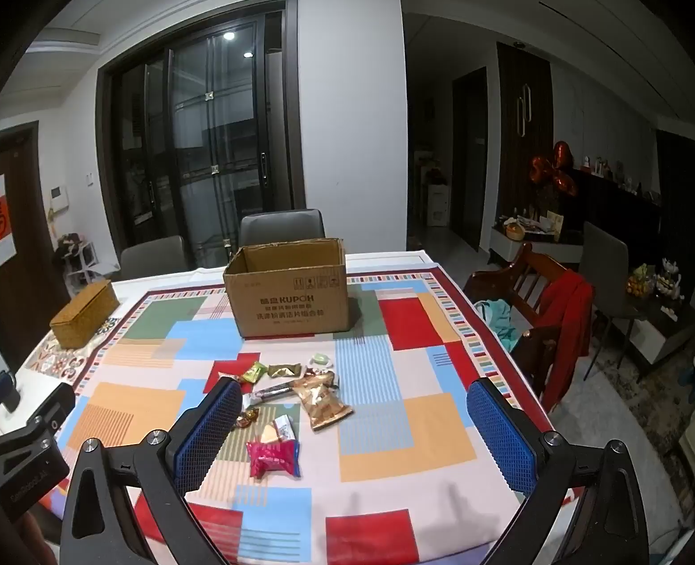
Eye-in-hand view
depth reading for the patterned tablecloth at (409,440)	32.4 centimetres.
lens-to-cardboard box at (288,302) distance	50.8 centimetres.
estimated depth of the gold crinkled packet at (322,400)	36.3 centimetres.
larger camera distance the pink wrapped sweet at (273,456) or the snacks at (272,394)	The snacks.
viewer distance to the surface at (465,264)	255.3 centimetres.
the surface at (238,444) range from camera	32.3 centimetres.
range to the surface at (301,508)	24.1 centimetres.
